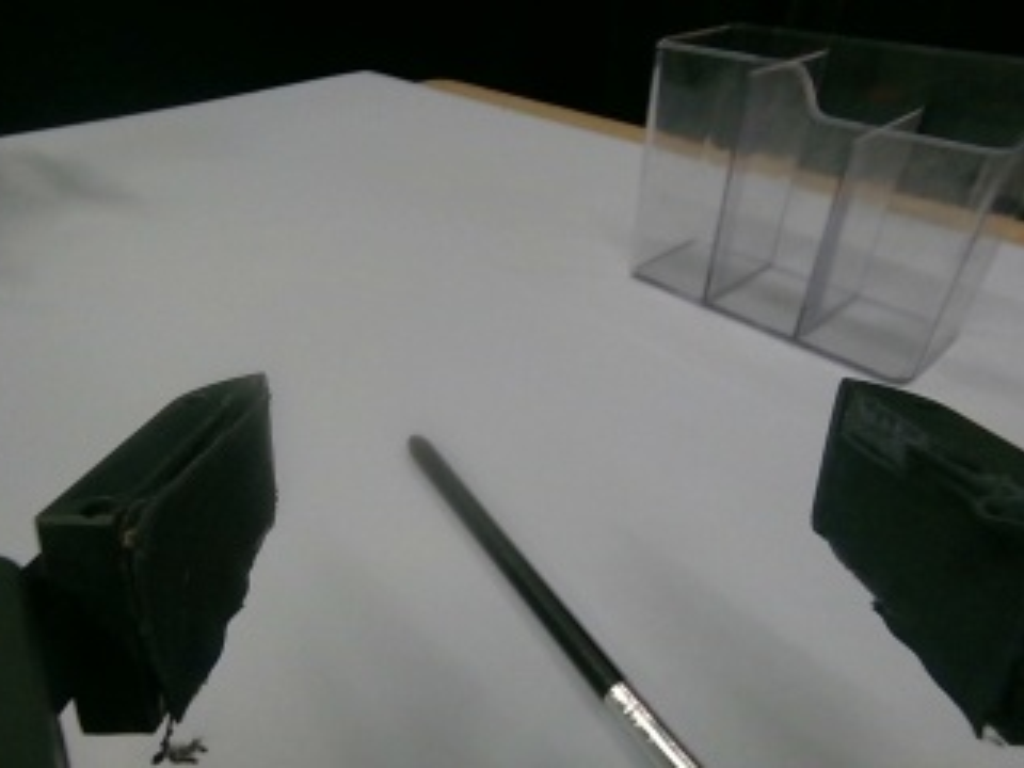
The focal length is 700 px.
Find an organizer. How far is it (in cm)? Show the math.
Pixel: (843, 164)
Edges: (640, 179), (1002, 224)
Apparent size = √((1002 - 640)² + (224 - 179)²) = 365 px
Actual size ≈ 13.1 cm
Depth = focal length × actual size / apparent size = 700 × 13.1 / 365 = 25.1 cm
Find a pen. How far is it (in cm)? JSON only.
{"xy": [539, 600], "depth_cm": 17.5}
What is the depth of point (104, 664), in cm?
6.4
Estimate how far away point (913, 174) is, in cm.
22.1
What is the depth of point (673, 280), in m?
0.311
